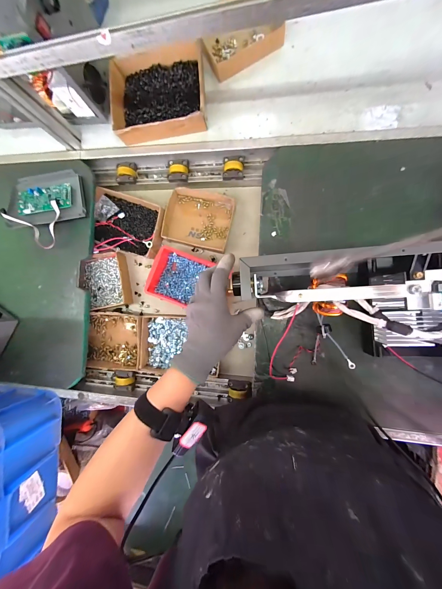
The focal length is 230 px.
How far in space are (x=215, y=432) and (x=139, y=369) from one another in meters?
0.277

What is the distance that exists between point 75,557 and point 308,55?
89.4 cm

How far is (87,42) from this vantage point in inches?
13.06

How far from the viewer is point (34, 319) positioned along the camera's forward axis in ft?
2.065

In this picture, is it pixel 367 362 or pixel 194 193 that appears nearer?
pixel 367 362

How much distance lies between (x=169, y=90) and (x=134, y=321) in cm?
58.4

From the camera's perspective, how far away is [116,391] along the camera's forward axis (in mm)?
610

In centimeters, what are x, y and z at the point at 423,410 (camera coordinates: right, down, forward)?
(41.8, 24.0, 47.6)

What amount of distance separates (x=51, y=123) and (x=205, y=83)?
379mm

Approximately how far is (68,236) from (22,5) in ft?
1.311

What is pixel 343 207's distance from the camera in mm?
515

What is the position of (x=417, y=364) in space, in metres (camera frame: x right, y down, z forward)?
(0.411, 0.147, 0.482)

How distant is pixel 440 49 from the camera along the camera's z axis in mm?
487

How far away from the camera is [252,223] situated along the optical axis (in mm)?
616

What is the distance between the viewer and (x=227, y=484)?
159 millimetres

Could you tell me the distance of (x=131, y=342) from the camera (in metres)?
0.659

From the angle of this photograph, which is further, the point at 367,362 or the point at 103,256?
the point at 103,256

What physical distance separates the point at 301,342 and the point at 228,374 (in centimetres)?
20.5

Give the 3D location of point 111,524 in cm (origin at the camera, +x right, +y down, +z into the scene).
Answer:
(-11.7, 24.8, 24.7)

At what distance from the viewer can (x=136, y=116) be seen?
569 mm
